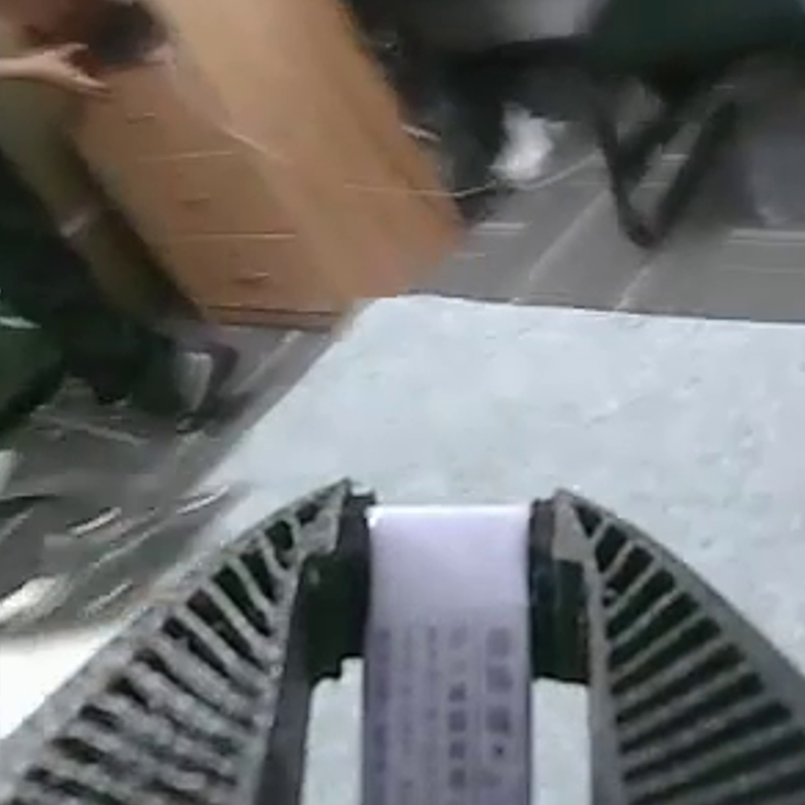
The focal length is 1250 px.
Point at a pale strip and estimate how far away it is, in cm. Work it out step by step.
Pixel: (445, 753)
Endpoints: (359, 753), (530, 753)
Span in the image = 530 - 359 = 171 px
Actual span ≈ 1.6 cm
Distance = focal length · actual span / span in the image = 1250 · 1.6 / 171 = 11.7 cm
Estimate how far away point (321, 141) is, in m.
2.115
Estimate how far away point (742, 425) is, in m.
0.571
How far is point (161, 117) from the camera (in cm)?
210.5
